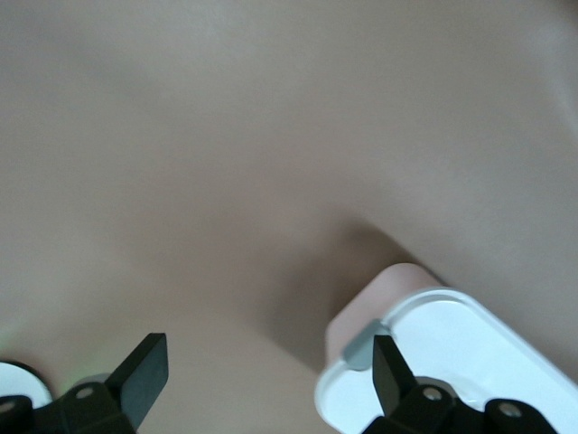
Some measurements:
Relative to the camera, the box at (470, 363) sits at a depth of forty-one centimetres.
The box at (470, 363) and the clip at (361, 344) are thirteen centimetres apart.
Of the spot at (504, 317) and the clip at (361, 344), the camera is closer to the clip at (361, 344).
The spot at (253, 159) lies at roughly forty-nine centimetres from the camera.
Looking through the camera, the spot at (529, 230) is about fifty-two centimetres away.
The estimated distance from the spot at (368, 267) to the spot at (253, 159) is twenty-four centimetres.
